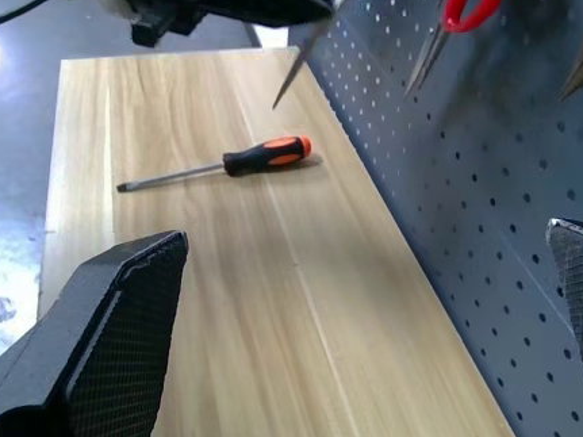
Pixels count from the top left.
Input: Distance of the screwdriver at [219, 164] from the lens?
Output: Estimated at 50.3 cm.
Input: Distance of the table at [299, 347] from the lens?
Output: Estimated at 37.2 cm.
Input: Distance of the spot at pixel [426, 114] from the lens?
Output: Estimated at 41.7 cm.
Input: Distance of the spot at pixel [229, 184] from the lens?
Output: Estimated at 49.1 cm.
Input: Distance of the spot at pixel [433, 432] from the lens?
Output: Estimated at 33.2 cm.
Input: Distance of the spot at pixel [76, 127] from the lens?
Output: Estimated at 54.6 cm.
